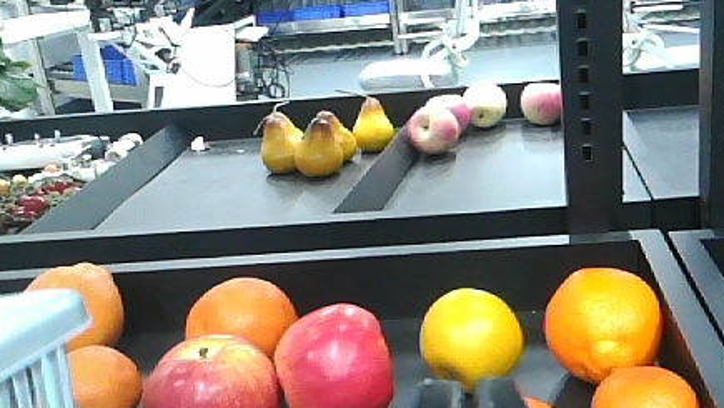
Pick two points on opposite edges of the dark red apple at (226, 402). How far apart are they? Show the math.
True size ≈ 9.3 cm
Edge pixels: (142, 402), (278, 402)
Apparent size = 278 - 142 = 136 px
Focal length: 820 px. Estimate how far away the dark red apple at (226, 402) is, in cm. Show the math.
Depth = focal length · true size / apparent size = 820 · 9.3 / 136 = 56.1 cm
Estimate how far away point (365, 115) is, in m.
1.406
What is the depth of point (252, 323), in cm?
68.3
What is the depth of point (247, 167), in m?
1.393
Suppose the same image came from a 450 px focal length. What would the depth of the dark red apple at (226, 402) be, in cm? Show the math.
Depth = focal length · true size / apparent size = 450 · 9.3 / 136 = 30.8 cm
